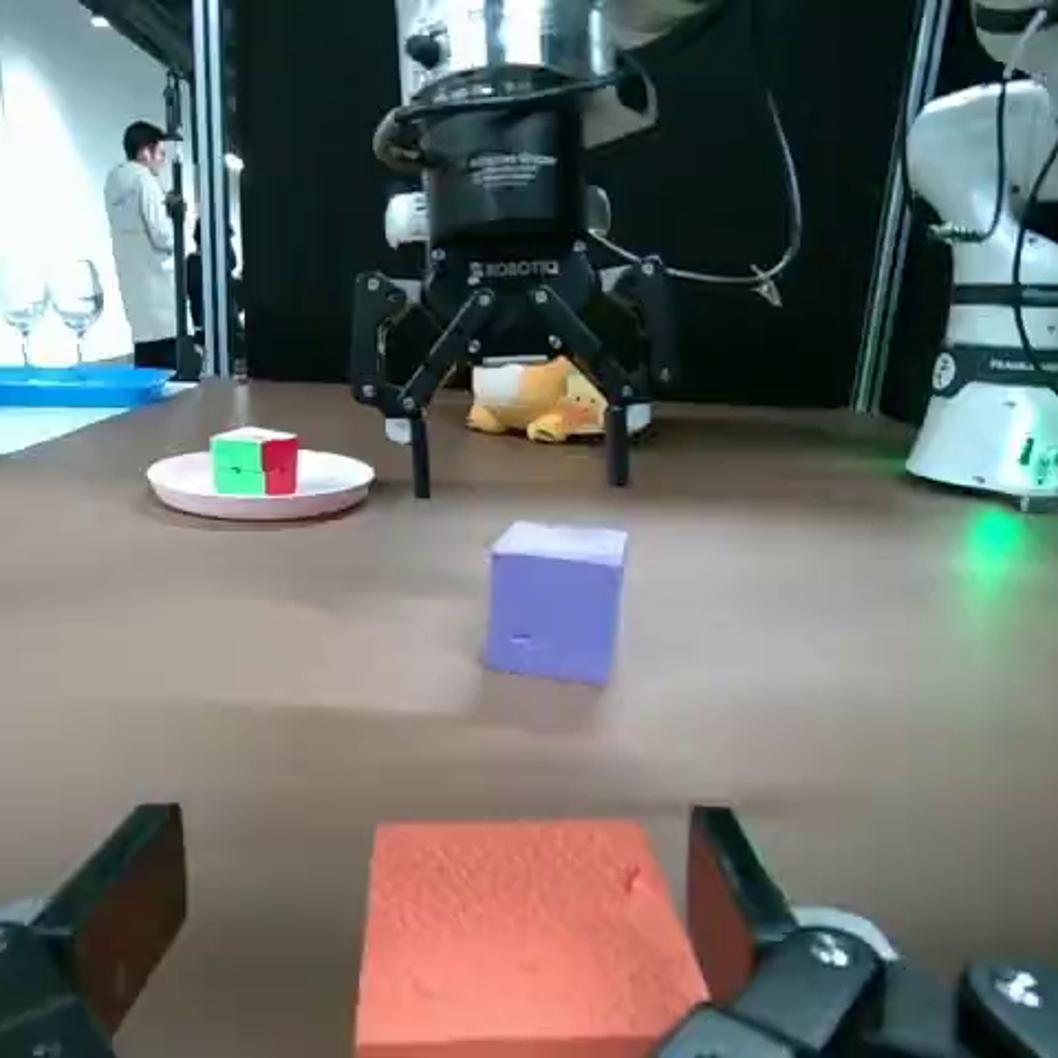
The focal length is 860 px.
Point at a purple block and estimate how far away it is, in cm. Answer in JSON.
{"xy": [558, 574], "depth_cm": 39.5}
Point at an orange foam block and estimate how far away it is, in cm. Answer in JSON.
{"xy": [519, 937], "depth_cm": 15.8}
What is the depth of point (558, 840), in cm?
18.8
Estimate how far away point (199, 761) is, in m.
0.326
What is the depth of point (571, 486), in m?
0.823
